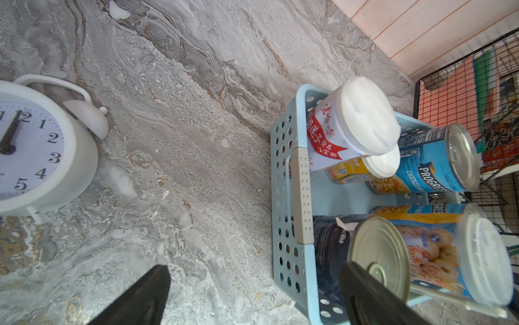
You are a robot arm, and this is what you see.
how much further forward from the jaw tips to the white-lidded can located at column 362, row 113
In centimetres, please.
Roughly 8.4 cm ahead of the tips.

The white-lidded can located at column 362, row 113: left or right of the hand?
Should be right.

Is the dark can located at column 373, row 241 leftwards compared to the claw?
no

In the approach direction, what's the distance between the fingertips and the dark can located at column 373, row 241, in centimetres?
Estimated 4.1 cm.

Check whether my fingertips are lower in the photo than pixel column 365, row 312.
No.

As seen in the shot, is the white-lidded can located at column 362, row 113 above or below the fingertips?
In the shot, the white-lidded can located at column 362, row 113 is above the fingertips.

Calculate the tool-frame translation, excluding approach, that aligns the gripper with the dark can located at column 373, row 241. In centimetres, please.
Go 9.4 cm right and 2.8 cm down.

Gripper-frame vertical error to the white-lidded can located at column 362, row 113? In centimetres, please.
Shift 5.7 cm up.

